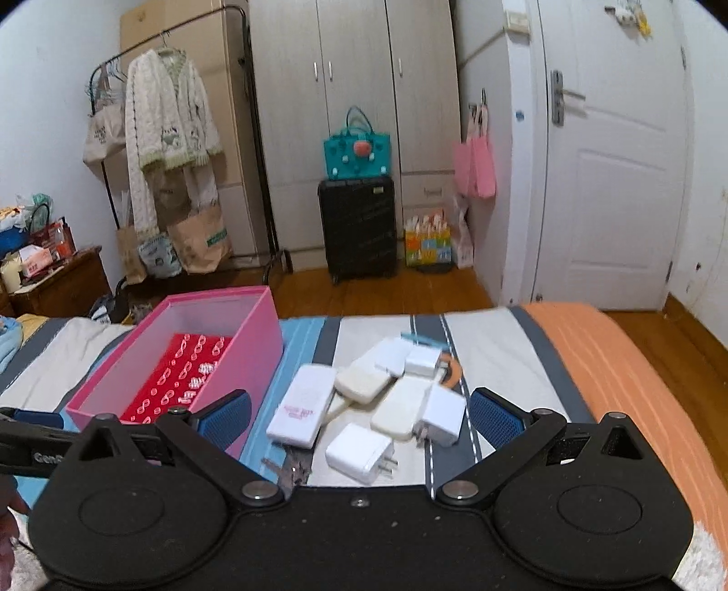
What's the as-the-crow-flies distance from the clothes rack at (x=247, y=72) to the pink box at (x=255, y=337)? roughly 177.2 cm
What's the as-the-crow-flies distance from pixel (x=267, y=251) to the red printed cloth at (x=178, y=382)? roughly 164.9 cm
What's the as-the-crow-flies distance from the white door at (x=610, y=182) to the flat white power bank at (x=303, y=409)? roughly 142.9 cm
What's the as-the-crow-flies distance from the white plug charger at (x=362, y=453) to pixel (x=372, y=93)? roughly 171.2 cm
